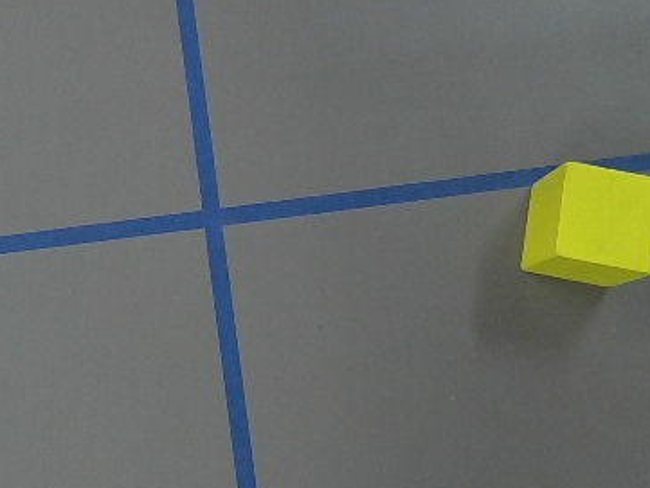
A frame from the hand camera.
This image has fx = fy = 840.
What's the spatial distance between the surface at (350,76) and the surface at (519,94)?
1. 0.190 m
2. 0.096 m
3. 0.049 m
2
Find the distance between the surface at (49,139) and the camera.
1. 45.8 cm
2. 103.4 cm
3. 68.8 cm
1
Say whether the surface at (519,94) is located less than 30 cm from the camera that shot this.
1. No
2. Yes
1
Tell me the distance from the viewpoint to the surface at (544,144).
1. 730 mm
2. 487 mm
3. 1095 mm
2
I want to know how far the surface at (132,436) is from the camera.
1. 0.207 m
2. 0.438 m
2
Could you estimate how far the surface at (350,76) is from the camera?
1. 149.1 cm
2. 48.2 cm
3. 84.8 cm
2
